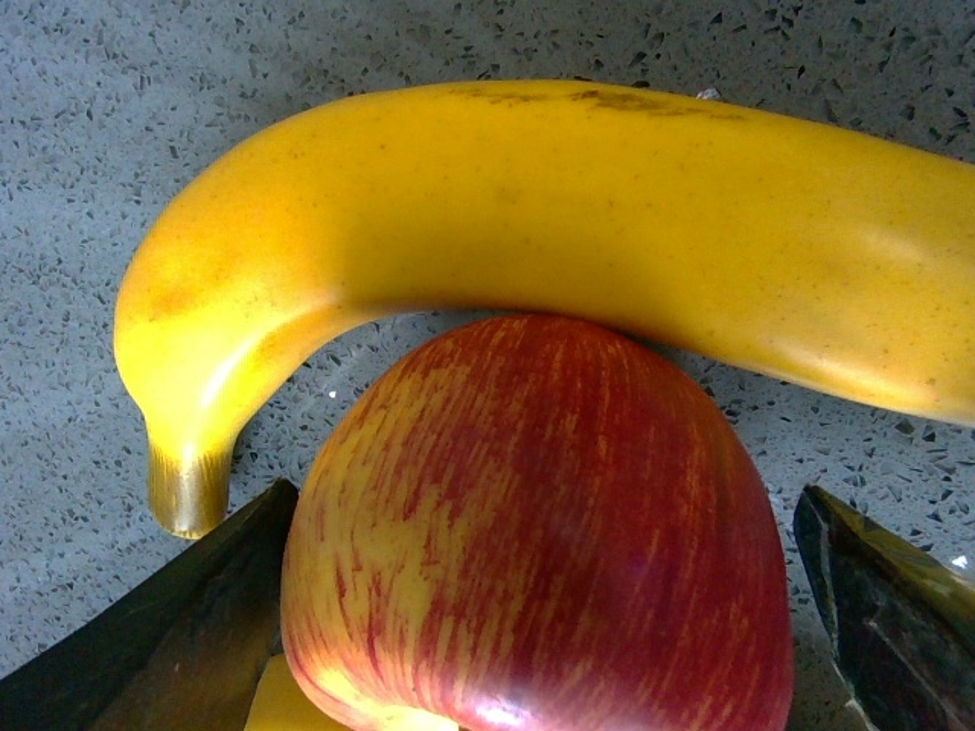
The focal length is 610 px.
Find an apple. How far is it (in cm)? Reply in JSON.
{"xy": [533, 539], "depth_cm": 6.4}
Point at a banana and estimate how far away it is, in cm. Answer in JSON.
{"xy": [800, 252], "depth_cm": 8.1}
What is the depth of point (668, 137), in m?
0.086
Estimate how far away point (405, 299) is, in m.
0.104
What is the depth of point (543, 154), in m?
0.090
